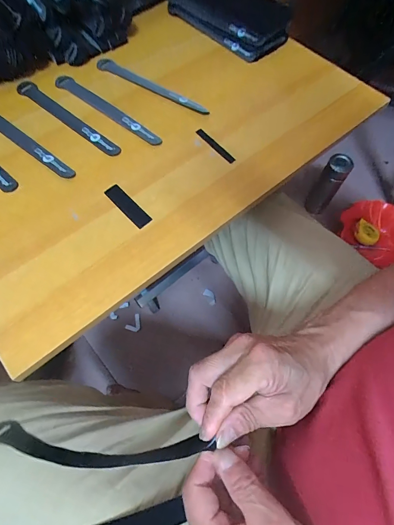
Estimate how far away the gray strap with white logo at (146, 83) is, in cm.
42.9
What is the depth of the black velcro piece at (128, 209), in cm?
35.5
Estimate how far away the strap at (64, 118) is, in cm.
40.8
